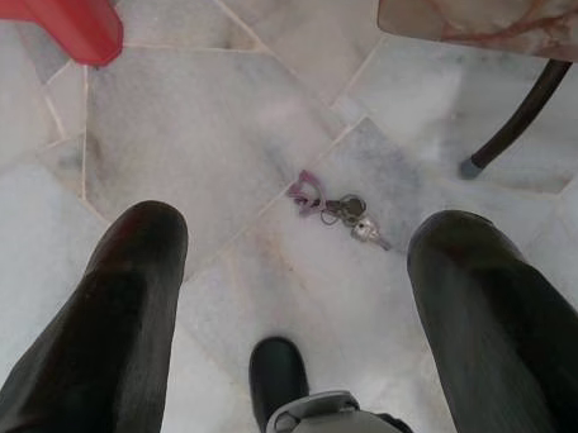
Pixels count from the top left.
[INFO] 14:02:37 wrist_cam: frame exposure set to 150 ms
Quick check: how far is the spot at x=271, y=338 from the purple tag @ x=311, y=198? [m] Just the number.
=> 0.187
Distance of the spot at x=393, y=314 from the lens? [m] Just the number.
=> 0.669
Give me the range from the camera to the spot at x=148, y=51. [m] Just the number.
=> 0.683
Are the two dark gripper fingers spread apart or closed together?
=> The two dark fingers are spread wide apart.
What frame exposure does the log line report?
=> 150 ms
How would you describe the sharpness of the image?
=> The image is somewhat soft and grainy, with little fine detail.
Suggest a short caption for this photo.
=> Keys on a marble floor
